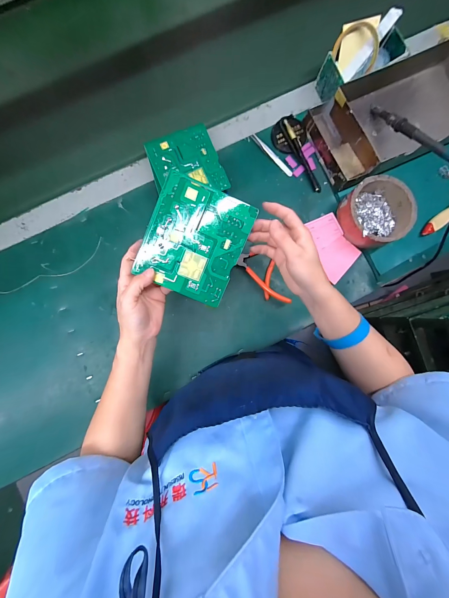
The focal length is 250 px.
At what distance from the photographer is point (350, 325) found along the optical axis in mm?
315

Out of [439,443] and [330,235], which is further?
[330,235]

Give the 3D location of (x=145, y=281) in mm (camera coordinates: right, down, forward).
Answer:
(-93, -20, 292)

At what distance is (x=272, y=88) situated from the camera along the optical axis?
0.506 metres

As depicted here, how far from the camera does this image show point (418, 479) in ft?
0.545

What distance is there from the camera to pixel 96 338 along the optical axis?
1.538 ft

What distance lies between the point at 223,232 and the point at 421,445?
27.0 centimetres

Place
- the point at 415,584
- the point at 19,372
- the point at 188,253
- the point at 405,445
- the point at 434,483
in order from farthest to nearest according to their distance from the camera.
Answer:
the point at 19,372
the point at 188,253
the point at 405,445
the point at 434,483
the point at 415,584

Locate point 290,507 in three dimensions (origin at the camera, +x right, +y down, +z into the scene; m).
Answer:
(0.041, 0.131, 0.155)

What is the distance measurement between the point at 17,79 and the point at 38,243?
1.303 feet

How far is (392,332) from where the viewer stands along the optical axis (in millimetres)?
778

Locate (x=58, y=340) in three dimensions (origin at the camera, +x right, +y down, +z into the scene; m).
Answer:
(-0.311, 0.078, 0.461)

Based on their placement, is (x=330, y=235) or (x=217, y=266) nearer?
(x=217, y=266)

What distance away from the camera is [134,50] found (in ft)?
1.699

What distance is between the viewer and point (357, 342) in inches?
12.65

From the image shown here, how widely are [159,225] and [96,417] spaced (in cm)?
25.6

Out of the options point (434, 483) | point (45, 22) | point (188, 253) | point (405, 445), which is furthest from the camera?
point (45, 22)

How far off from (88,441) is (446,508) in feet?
1.157

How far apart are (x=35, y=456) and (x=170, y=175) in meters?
0.522

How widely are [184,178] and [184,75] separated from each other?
1.302 ft

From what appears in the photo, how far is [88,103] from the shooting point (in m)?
0.498

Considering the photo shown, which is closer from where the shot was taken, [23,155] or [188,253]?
[188,253]

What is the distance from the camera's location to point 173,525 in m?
0.177
